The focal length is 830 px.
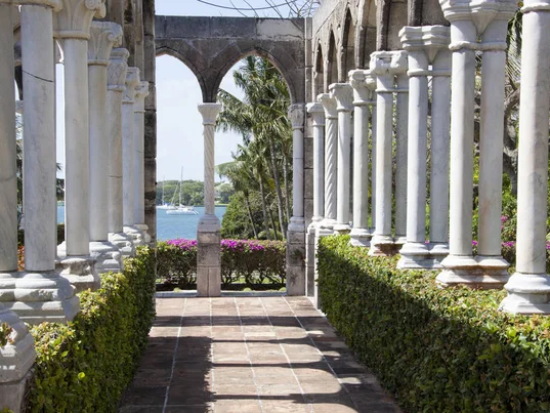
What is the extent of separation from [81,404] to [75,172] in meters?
2.59

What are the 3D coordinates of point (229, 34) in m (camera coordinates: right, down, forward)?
(-0.83, -3.16, 15.19)

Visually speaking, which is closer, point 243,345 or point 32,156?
point 32,156

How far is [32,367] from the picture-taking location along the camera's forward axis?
3.67 metres

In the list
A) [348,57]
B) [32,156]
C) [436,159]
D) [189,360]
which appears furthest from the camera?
[348,57]

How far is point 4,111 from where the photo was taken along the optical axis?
4958 millimetres

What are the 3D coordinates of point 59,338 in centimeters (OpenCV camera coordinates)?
(-108, 66, 414)

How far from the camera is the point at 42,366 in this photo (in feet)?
12.3

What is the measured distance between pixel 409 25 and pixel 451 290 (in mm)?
3211

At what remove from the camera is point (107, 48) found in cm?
798

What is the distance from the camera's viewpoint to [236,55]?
15225 mm

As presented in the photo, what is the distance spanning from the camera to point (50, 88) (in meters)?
5.39

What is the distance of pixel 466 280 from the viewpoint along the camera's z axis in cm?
651

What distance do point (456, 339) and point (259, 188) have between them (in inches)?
1453

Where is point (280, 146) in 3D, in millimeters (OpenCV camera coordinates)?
(220, -2591, 35438)

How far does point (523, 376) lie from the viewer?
402 centimetres

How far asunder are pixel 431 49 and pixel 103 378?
14.6 ft

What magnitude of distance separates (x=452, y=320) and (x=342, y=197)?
791cm

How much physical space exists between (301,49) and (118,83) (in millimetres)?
6710

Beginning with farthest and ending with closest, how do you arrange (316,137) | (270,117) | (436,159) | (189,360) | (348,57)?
(270,117) → (316,137) → (348,57) → (189,360) → (436,159)

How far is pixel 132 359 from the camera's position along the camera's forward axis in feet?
26.7

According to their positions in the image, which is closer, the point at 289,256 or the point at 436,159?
the point at 436,159

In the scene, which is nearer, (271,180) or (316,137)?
(316,137)
